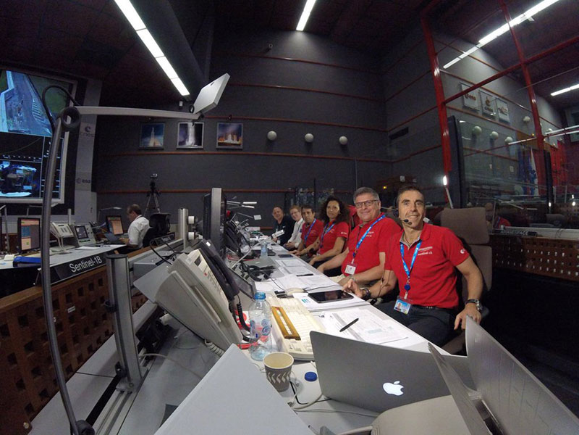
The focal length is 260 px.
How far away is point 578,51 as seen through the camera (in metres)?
3.42

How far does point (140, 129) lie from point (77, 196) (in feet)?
7.28

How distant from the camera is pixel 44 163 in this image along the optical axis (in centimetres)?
484

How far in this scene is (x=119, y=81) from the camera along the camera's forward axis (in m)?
5.70

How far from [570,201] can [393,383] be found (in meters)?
2.58

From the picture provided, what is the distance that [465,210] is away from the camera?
5.78ft

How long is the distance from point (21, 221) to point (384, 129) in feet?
24.6

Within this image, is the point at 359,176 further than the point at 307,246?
Yes

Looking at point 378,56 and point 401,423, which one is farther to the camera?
point 378,56

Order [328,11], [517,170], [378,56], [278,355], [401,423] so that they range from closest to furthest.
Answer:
[401,423]
[278,355]
[517,170]
[328,11]
[378,56]

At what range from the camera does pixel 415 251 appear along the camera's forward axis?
168 cm

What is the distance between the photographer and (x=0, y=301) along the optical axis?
675 millimetres

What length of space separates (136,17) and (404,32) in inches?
245

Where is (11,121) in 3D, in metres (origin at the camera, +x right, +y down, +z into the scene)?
(-4.85, -1.67, 4.48)

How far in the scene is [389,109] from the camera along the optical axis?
281 inches

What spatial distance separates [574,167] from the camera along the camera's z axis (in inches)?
84.7

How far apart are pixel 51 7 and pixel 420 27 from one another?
280 inches

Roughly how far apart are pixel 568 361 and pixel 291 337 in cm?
218

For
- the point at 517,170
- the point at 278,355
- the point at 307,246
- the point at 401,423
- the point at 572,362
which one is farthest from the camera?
the point at 307,246

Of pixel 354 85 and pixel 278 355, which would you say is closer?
pixel 278 355

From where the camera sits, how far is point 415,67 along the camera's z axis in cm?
622

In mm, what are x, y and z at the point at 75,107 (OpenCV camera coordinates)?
(-501, -257, 601)

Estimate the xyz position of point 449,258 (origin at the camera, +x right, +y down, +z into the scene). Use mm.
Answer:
(996, 254, 1595)
